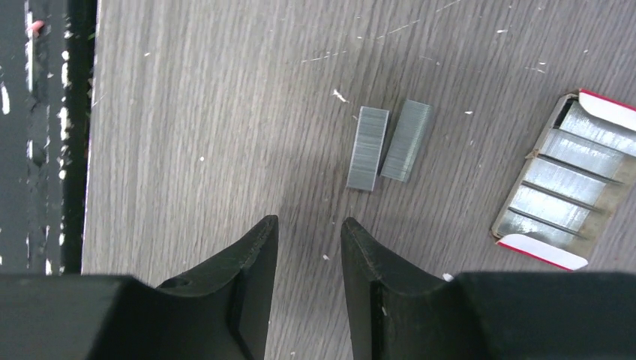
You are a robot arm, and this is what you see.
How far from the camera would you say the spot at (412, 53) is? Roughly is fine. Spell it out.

Fourteen centimetres.

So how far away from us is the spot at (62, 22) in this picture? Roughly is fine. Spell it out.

Fifteen centimetres.

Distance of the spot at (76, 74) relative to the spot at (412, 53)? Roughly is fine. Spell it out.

Sixteen centimetres.

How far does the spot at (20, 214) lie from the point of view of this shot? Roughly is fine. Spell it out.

Seventeen centimetres.

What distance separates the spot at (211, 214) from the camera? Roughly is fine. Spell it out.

Sixteen centimetres.

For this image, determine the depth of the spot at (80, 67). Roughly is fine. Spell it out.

Fifteen centimetres.

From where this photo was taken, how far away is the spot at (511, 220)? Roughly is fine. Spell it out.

Fifteen centimetres.

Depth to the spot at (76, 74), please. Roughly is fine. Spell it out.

Fifteen centimetres.

